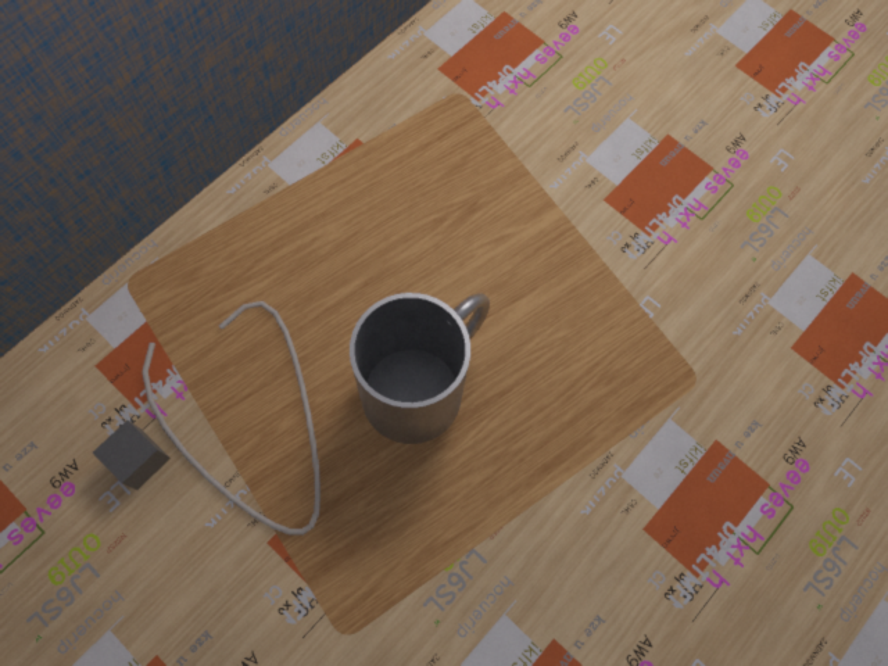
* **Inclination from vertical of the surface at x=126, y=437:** 90°
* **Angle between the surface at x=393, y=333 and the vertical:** 0°
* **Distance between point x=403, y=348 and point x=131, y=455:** 205 mm
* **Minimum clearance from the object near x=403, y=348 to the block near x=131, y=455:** 143 mm
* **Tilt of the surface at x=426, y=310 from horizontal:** 90°
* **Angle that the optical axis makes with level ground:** 70°
